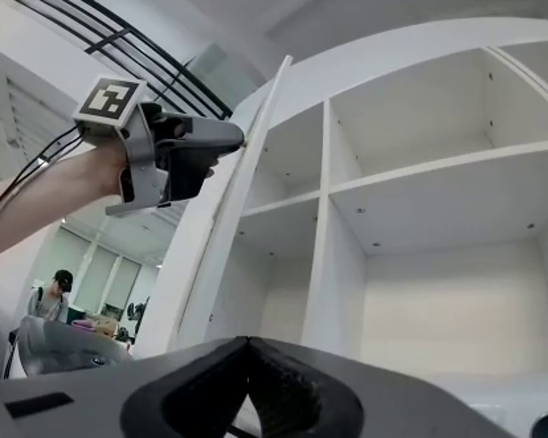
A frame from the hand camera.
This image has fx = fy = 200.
which farther the surface at [232, 250] or the surface at [290, 229] = surface at [232, 250]
closer to viewer the surface at [426, 305] vs the surface at [180, 163] = surface at [180, 163]
greater camera distance (the surface at [383, 97], the surface at [195, 147]) = surface at [383, 97]
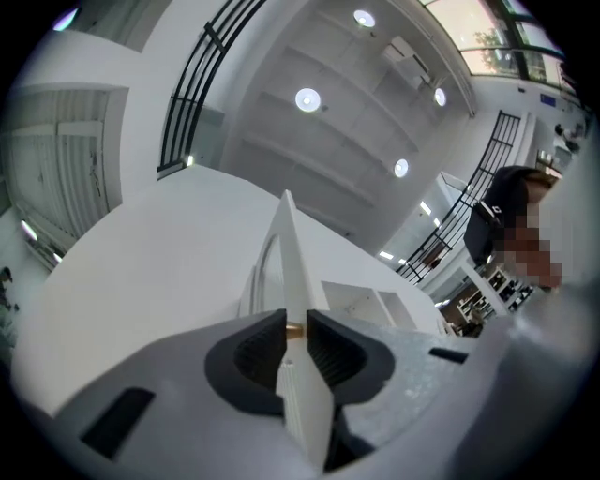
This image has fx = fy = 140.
which farther the surface at [296, 193] or the surface at [218, 256] = surface at [296, 193]
closer to viewer the surface at [383, 188] vs the surface at [386, 130] = surface at [386, 130]
greater camera distance (the surface at [386, 203], the surface at [232, 119]) = surface at [386, 203]
